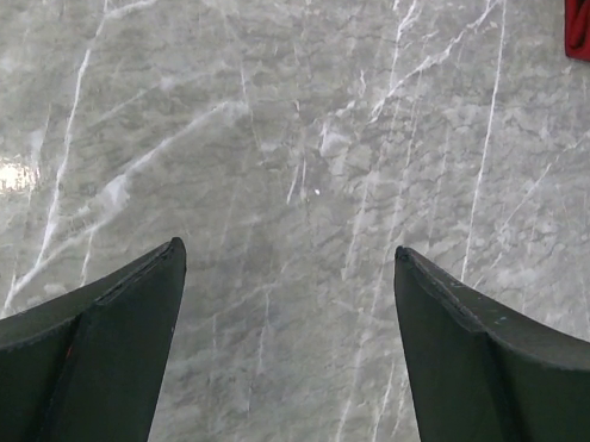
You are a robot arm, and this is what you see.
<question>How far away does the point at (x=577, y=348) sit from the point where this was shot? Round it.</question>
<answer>3 in.</answer>
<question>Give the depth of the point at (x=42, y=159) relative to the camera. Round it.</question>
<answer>9 in.</answer>
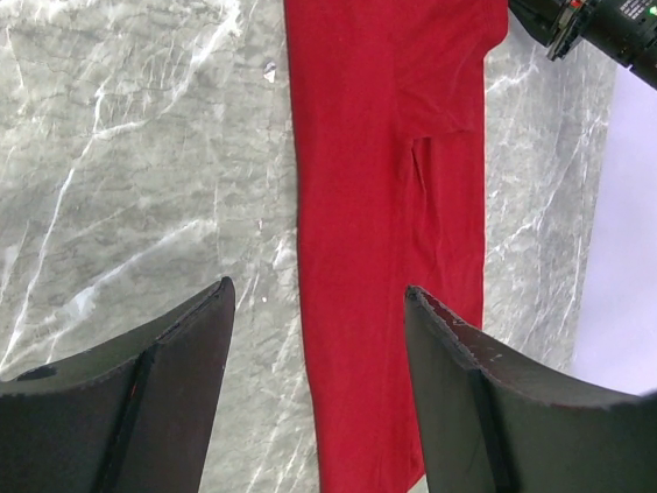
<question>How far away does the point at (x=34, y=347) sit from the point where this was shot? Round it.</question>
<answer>10 in.</answer>
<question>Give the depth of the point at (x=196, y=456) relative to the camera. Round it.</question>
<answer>5 in.</answer>
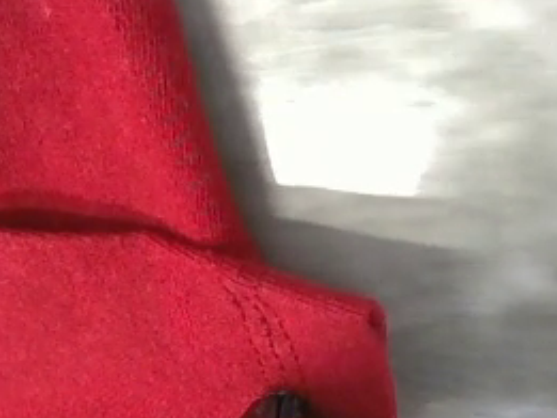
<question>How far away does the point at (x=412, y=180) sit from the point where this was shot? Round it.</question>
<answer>5 in.</answer>
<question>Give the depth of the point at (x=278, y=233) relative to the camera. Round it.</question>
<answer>5 in.</answer>
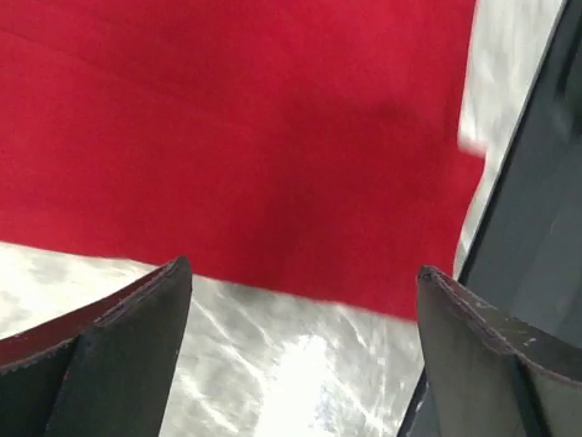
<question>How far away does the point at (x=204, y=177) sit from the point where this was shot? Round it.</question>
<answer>10 in.</answer>
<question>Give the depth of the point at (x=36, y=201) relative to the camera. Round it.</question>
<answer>10 in.</answer>
